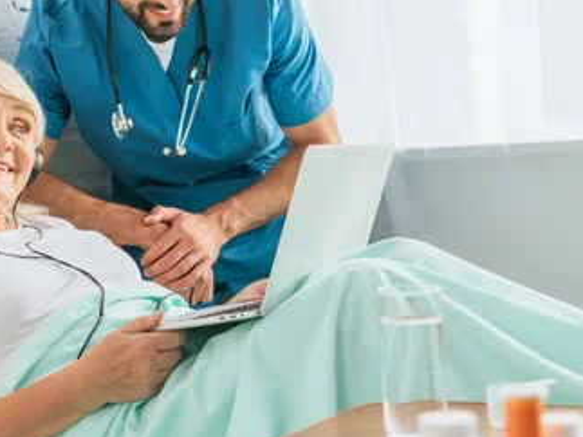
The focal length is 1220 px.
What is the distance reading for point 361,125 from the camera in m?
2.66

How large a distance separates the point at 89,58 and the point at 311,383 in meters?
1.05

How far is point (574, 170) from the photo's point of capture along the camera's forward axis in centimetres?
241

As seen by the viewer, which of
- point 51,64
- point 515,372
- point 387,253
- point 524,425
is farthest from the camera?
point 51,64

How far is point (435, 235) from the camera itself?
2640 mm

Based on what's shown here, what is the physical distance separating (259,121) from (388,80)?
406 mm

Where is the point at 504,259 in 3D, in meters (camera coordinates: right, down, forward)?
(0.44, 0.08, 2.54)

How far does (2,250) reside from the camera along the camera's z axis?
1.81 m

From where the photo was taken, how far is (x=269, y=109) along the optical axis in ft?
7.72

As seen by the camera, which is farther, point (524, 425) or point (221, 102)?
point (221, 102)

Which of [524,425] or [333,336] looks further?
[333,336]

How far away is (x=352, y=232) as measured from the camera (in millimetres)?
1543

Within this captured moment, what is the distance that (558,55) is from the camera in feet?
8.26

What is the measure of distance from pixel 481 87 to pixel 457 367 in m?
1.25

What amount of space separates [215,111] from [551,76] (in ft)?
2.45

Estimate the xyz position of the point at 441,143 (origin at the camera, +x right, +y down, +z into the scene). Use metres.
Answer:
(0.32, -0.16, 2.57)

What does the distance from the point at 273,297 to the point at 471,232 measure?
1220 millimetres

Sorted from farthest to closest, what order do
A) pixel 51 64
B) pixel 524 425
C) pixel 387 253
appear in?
pixel 51 64, pixel 387 253, pixel 524 425

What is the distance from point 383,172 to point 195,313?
0.94 feet

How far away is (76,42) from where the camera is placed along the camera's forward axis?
218cm

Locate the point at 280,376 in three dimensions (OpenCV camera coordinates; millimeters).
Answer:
(-12, 179, 1389)

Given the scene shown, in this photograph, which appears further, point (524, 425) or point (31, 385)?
point (31, 385)

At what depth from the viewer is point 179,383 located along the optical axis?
57.6 inches
